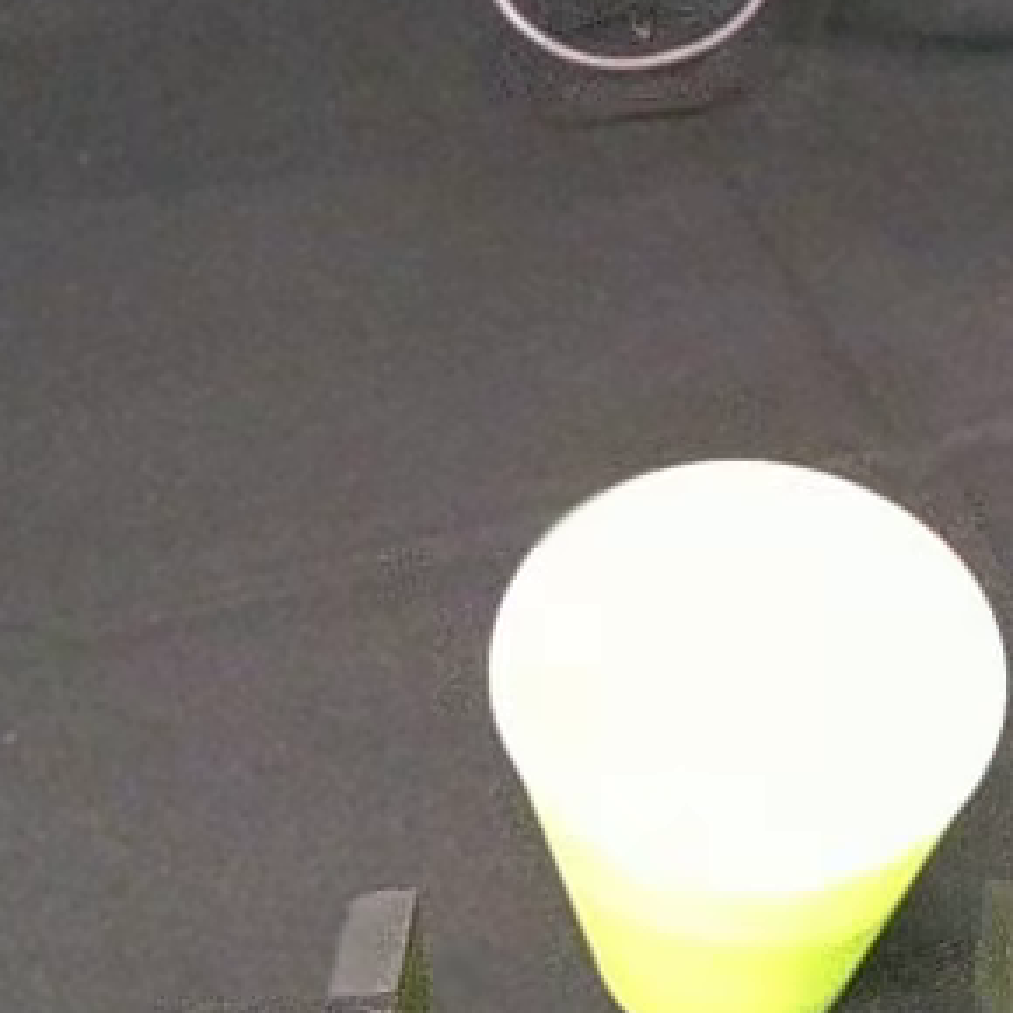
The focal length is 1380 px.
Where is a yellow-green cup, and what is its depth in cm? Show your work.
Location: (665, 735)
Opposite edges: (508, 594), (920, 864)
Span in the image = √((920 - 508)² + (864 - 594)²) = 493 px
Actual span ≈ 6.0 cm
Distance from the camera = focal length · actual span / span in the image = 1380 · 6.0 / 493 = 16.8 cm
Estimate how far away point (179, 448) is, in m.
0.308
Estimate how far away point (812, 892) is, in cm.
15.2
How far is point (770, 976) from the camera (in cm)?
18.1
